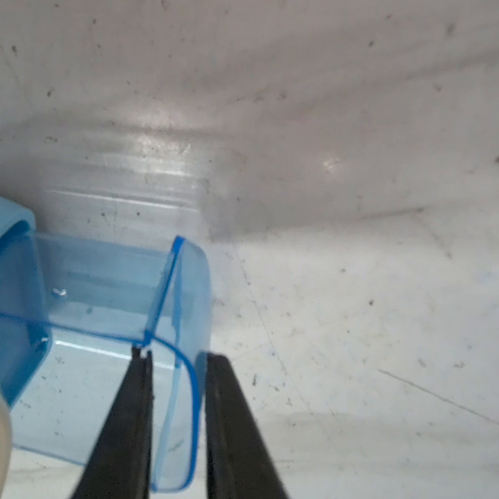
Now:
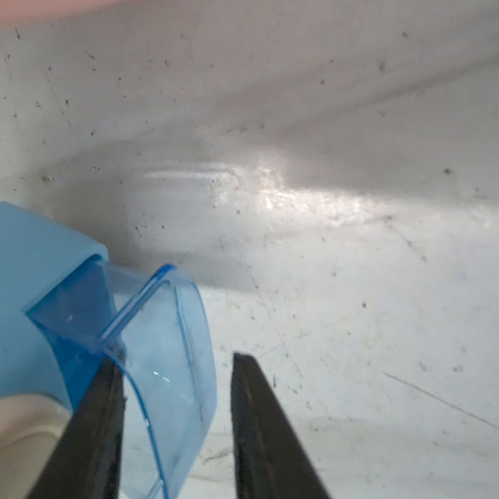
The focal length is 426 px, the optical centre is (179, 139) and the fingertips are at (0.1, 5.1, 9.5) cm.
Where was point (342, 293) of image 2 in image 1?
[348, 290]
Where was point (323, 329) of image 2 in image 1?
[320, 327]
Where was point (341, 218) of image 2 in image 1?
[363, 208]
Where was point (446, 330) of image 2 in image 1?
[456, 328]
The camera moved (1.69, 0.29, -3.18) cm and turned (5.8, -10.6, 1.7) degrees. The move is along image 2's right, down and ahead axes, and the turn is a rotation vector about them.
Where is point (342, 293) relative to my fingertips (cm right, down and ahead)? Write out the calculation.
Match in image 1: (348, 290)
Lens distortion: small
With the camera's turn undone = (348, 290) rotated by (-5.8, 10.6, -1.7) degrees = (464, 352)
Disparity in x = 464 − 342 = 122 px
Pixels from centre = 464 − 179 = 285 px
Depth = (focal length × move right − pixels from centre × move ahead) / disparity = (426 × 1.69 − 285 × (-3.18)) / 122 = (719.94 − (-906.3)) / 122 = 1626.24 / 122 = 13.3 cm
Right of the camera ≈ 5.1 cm
Down from the camera ≈ 4.5 cm
From the fingertips = (right, down, depth) − fingertips = (5.1, 4.5, 13.3) − (0.1, 5.1, 9.5) = (5.0, -0.6, 3.8) cm
Would closing now pinch that exact spot? no
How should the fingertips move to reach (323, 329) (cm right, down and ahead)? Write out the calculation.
Match in image 1: (320, 327)
Lens distortion: small
With the camera's turn undone = (320, 327) rotated by (-5.8, 10.6, -1.7) degrees = (433, 395)
Disparity in x = 433 − 323 = 110 px
Pixels from centre = 433 − 179 = 254 px
Depth = (focal length × move right − pixels from centre × move ahead) / disparity = (426 × 1.69 − 254 × (-3.18)) / 110 = (719.94 − (-807.72)) / 110 = 1527.66 / 110 = 13.9 cm
Right of the camera ≈ 4.7 cm
Down from the camera ≈ 5.8 cm
From the fingertips = (right, down, depth) − fingertips = (4.7, 5.8, 13.9) − (0.1, 5.1, 9.5) = (4.6, 0.7, 4.4) cm
Would closing now pinch that exact spot? no
